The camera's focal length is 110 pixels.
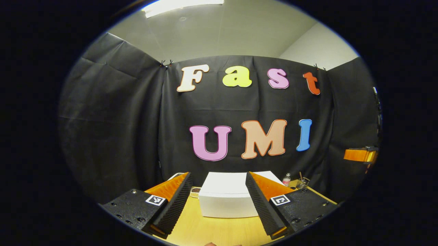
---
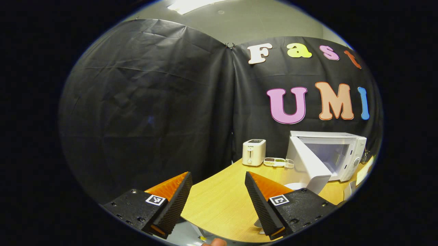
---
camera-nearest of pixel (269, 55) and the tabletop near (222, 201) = The tabletop near (222, 201).
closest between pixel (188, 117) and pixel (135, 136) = Pixel (135, 136).
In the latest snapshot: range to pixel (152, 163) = 450 mm.
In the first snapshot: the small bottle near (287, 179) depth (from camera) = 615 mm.
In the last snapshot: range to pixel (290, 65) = 608 mm.
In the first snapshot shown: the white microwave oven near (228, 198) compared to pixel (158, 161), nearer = The white microwave oven near (228, 198).
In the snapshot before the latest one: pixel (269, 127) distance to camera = 718 mm.
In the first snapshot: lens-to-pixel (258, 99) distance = 745 mm.
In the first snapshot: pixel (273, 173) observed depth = 708 mm.
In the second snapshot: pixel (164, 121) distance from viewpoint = 511 mm.
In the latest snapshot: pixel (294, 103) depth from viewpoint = 627 mm.
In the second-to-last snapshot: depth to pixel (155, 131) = 805 mm.
